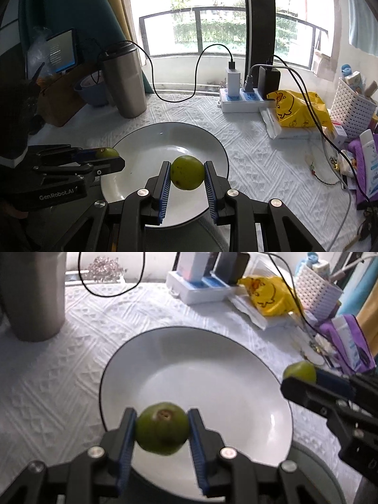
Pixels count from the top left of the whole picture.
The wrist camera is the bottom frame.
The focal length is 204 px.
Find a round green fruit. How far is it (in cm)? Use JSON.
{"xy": [162, 433], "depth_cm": 9.5}
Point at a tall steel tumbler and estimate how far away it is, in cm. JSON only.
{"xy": [29, 266], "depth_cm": 13.6}
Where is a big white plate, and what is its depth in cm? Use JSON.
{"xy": [228, 389], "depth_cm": 20.2}
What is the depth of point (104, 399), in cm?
14.2
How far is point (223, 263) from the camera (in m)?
0.32
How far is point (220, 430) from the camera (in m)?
0.17
